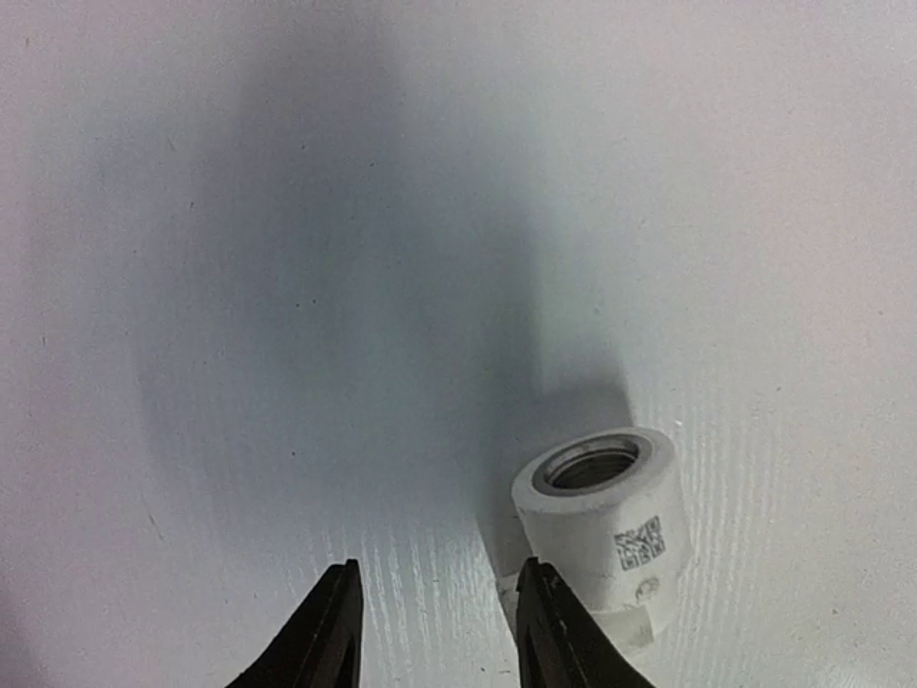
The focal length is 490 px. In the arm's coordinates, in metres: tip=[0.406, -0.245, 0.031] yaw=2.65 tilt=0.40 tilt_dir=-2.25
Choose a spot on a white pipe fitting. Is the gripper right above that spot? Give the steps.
White pipe fitting: at (602, 523)
Going straight down, the gripper lands at: (439, 522)
Gap right in the image ≈ 0.030 m
Gap up in the image ≈ 0.016 m
Image right, in the arm's axes = (cos(yaw), sin(yaw)) = (cos(2.65), sin(2.65)) = (-0.882, 0.472)
Image up, in the arm's axes = (-sin(yaw), cos(yaw)) = (-0.472, -0.882)
Move = gap right · image right + gap up · image up = 0.030 · (-0.882, 0.472) + 0.016 · (-0.472, -0.882) = (-0.034, 0.000) m
Goal = tip + move = (0.406, -0.245) + (-0.034, 0.000) = (0.372, -0.245) m
Length of the move = √((-0.034)² + 0.000²) = 0.034 m
Lined up (within 0.02 m)? 0.034 ≥ 0.02, so no
